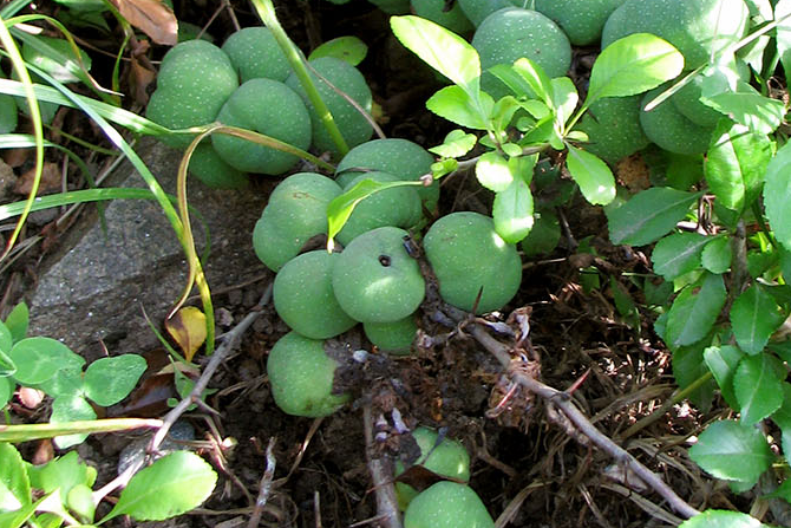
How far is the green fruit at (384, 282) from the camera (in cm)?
54.3
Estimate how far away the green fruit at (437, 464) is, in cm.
55.3
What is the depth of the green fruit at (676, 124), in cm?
55.1
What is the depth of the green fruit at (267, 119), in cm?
62.0
